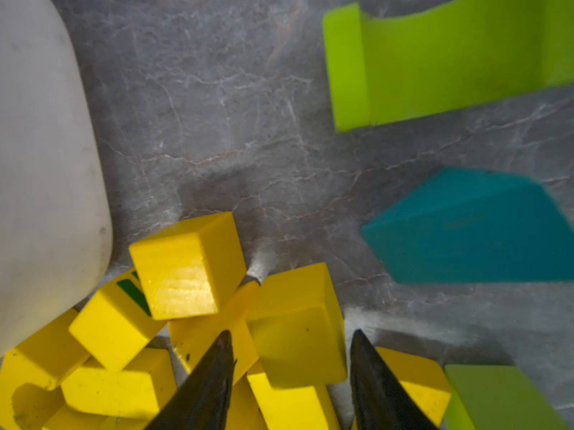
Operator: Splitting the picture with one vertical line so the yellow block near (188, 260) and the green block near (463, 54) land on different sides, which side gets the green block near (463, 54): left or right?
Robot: right
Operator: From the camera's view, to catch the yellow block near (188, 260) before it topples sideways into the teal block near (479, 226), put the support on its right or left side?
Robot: right
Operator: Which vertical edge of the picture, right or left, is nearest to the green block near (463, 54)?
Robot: right
